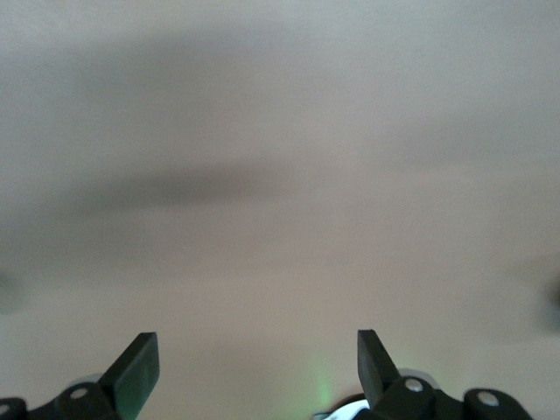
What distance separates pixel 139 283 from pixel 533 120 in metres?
0.468

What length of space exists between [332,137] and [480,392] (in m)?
0.262

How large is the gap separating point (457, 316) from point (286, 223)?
0.954 ft

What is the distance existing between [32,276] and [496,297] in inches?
23.52

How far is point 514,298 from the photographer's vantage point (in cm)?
45.7

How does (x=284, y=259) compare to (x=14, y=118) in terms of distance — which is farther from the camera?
(x=284, y=259)

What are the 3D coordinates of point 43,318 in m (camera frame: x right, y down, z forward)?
(-0.319, 0.143, 0.447)

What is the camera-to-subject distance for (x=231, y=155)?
335 millimetres

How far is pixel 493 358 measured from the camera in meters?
0.528

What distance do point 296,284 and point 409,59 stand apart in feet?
0.919

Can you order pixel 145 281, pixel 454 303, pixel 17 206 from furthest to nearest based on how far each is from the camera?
1. pixel 454 303
2. pixel 145 281
3. pixel 17 206

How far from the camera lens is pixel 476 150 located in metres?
0.340

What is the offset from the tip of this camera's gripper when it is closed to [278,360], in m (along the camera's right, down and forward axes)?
(0.005, 0.165, 0.346)

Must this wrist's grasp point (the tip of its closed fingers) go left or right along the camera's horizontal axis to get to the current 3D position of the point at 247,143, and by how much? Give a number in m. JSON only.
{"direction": "left", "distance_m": 0.023}

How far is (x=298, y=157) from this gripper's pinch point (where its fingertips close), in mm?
210

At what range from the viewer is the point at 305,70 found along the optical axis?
295mm

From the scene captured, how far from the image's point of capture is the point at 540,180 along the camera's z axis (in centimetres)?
36.1

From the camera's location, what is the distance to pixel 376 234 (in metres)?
0.391

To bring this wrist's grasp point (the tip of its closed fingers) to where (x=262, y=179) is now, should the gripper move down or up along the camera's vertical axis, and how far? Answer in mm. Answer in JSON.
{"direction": "up", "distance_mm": 92}

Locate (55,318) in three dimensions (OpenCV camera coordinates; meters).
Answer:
(-0.303, 0.144, 0.448)

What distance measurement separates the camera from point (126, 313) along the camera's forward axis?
448 mm

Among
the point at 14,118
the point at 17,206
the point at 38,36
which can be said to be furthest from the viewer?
the point at 17,206

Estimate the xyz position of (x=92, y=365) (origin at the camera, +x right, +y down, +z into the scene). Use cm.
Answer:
(-28.5, 23.2, 50.4)

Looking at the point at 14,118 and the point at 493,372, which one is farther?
the point at 493,372

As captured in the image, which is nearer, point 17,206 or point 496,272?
point 17,206

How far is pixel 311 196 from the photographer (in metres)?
0.363

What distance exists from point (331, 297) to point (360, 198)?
0.496 ft
